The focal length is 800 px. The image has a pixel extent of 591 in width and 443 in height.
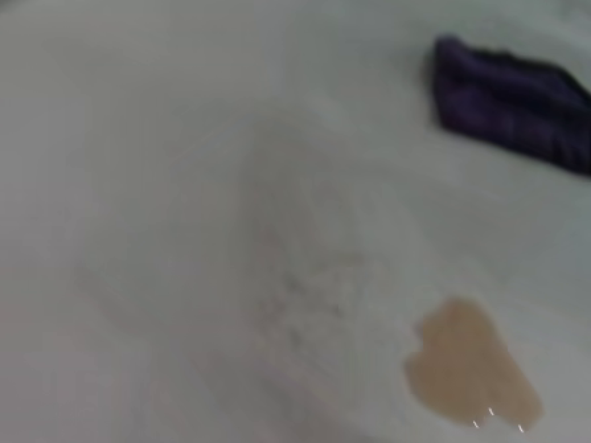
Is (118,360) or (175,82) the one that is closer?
(118,360)

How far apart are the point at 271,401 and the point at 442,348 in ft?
0.29

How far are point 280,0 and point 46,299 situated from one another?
0.28 m

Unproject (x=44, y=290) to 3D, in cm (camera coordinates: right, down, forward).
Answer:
(-10.7, 2.9, 33.8)

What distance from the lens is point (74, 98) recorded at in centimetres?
42.3

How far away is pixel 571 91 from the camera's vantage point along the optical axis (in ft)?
1.67

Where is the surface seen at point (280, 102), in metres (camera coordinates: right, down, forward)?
(-0.008, -0.068, 0.463)

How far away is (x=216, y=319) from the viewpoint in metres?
0.35

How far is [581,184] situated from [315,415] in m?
0.24

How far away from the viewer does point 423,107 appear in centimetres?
49.1

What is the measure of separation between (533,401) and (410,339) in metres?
0.06

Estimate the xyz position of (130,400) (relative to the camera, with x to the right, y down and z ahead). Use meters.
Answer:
(-0.065, 0.070, 0.312)

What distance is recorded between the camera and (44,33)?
45.2cm

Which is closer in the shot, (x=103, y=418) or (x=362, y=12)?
(x=103, y=418)

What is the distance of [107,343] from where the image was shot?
32.8 cm

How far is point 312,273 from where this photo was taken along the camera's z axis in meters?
0.38

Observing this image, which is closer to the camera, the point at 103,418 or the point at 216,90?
the point at 103,418

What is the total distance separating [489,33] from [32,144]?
32.5cm

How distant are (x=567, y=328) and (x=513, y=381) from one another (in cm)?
5.0

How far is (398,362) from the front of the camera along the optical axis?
14.09 inches

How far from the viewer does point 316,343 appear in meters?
0.35
